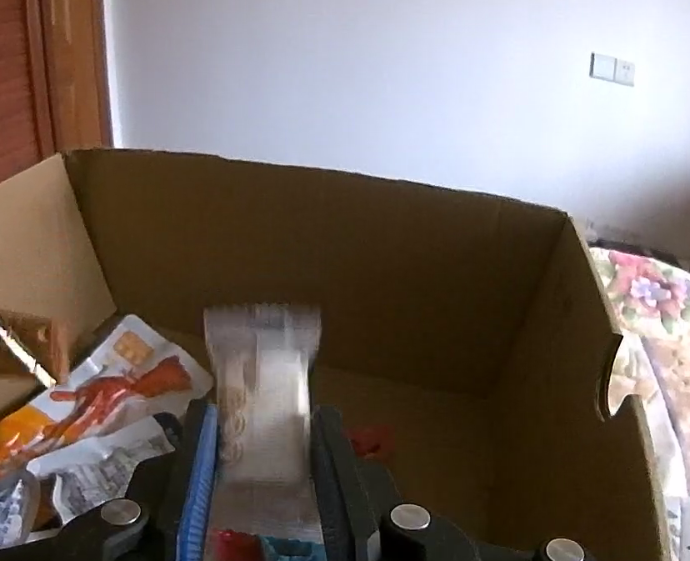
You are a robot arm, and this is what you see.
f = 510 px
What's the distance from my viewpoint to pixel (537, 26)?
1.5 metres
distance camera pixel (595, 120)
1.6 metres
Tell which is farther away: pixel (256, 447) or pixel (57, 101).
pixel (57, 101)
